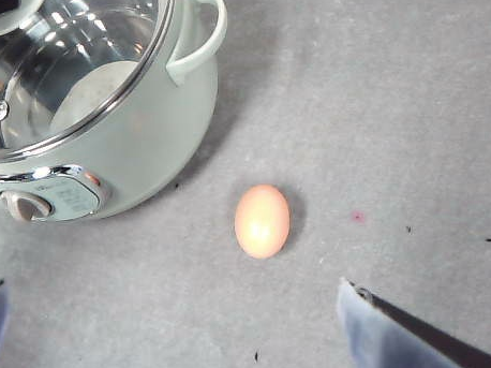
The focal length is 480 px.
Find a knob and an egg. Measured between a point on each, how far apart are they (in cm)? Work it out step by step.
Knob: at (27, 206), depth ~ 37.3 cm
Egg: at (263, 214), depth ~ 36.7 cm
Offset across the image ~ 18.1 cm
Depth offset = 37.3 - 36.7 = 0.6 cm
Straight-line distance = sqrt(offset across the image**2 + depth offset**2) = sqrt(18.1**2 + 0.6**2) = 18.1 cm
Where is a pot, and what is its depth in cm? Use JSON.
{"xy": [70, 103], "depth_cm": 49.0}
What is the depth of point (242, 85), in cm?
46.5
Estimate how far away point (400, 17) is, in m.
0.437
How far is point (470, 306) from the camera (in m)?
0.331
